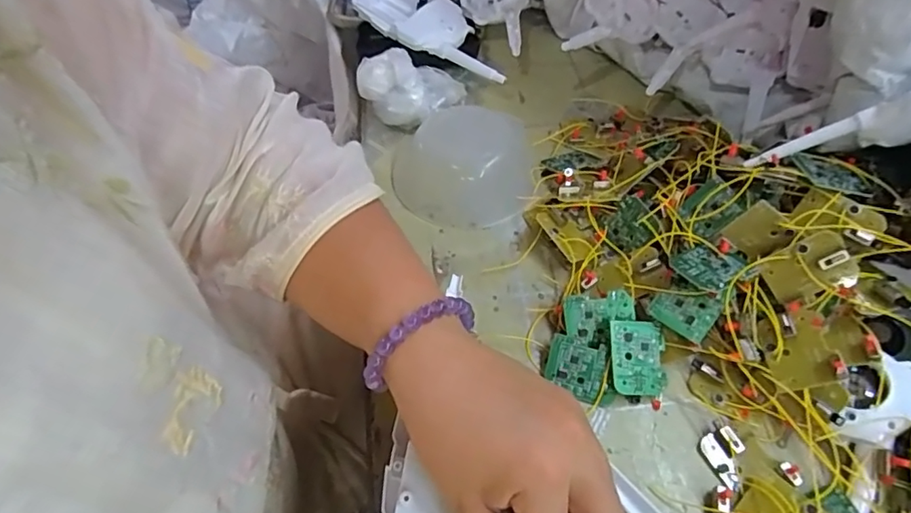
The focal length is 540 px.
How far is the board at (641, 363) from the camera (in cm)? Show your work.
Edges: (637, 321), (637, 396)
Real size ≈ 4.4 cm
Apparent size = 396 - 321 = 75 px
Distance = focal length × real size / apparent size = 540 × 4.4 / 75 = 31.7 cm
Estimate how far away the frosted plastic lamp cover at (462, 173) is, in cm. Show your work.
Edges: (392, 166), (532, 166)
Real size ≈ 10.3 cm
Apparent size = 532 - 392 = 140 px
Distance = focal length × real size / apparent size = 540 × 10.3 / 140 = 39.7 cm
